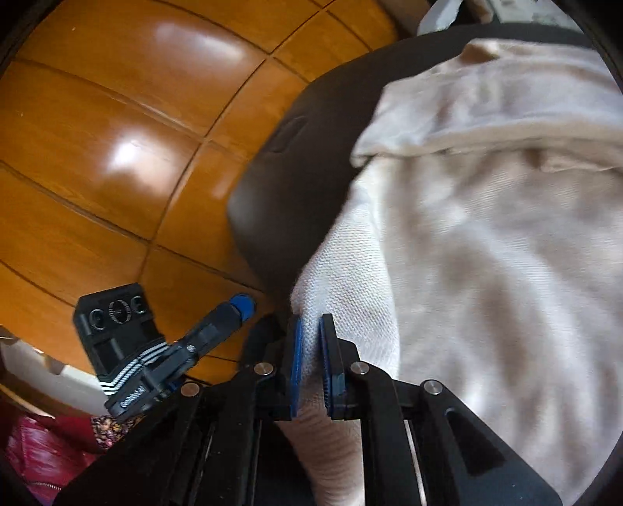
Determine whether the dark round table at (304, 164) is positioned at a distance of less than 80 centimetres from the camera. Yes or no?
Yes

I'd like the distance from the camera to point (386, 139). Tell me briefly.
Estimated at 20 centimetres.

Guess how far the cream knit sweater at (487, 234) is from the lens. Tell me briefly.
Somewhere near 12 centimetres.

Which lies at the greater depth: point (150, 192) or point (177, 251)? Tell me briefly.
Point (177, 251) is farther.

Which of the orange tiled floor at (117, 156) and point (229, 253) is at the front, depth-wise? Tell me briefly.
Going with the orange tiled floor at (117, 156).

